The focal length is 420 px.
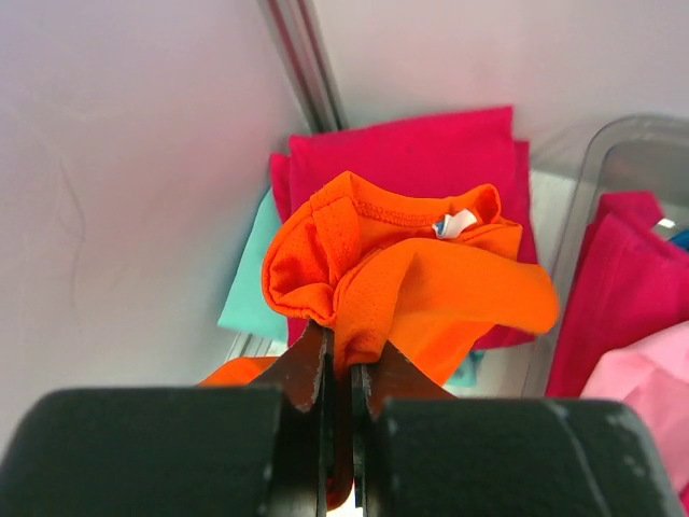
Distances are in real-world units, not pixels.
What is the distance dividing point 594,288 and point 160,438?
319 mm

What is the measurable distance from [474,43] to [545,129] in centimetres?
10.4

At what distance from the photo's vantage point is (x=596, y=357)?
0.883 feet

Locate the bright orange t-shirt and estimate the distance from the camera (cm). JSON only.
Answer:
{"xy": [431, 280], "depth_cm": 14.9}

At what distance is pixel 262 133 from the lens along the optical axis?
14.92 inches

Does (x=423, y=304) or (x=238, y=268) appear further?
(x=238, y=268)

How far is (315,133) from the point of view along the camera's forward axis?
45.4cm

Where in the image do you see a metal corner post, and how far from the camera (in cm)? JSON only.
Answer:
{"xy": [307, 65], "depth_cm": 37.7}

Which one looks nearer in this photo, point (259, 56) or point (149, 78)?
point (149, 78)

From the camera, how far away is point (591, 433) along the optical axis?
3.2 centimetres

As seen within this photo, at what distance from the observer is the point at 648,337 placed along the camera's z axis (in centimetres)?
25.6

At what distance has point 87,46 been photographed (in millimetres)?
213

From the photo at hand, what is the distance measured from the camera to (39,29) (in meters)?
0.191

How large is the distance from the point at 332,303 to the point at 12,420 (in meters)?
0.233

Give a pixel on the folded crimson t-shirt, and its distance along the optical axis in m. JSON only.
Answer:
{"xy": [431, 140], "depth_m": 0.369}

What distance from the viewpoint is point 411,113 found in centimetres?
41.1

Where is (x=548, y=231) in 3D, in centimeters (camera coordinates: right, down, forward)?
(17.9, -2.6, 38.0)

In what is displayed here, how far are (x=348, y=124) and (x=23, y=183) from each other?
322 mm

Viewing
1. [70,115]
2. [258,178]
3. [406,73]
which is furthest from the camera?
[258,178]

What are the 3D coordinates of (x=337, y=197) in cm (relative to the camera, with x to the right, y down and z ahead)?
(-0.4, -2.0, 13.7)
